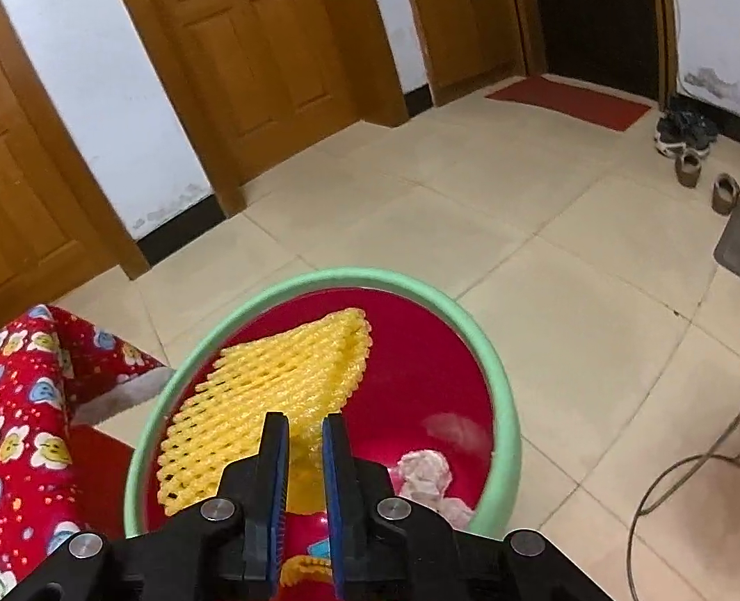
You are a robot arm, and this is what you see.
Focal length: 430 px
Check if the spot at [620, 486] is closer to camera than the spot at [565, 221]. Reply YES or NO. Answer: YES
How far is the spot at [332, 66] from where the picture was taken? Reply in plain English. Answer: The spot at [332, 66] is at a depth of 181.0 centimetres.
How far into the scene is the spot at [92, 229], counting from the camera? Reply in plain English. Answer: The photo places the spot at [92, 229] at a depth of 142.6 centimetres.
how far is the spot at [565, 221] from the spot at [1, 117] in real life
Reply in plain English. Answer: distance from the spot at [1, 117] to the spot at [565, 221] is roughly 192.4 centimetres
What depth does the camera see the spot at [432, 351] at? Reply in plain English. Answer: Along the camera's viewing axis, the spot at [432, 351] is 28.6 centimetres out.
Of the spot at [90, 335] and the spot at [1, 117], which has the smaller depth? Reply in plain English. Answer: Checking the spot at [90, 335] against the spot at [1, 117], the one with less depth is the spot at [90, 335].
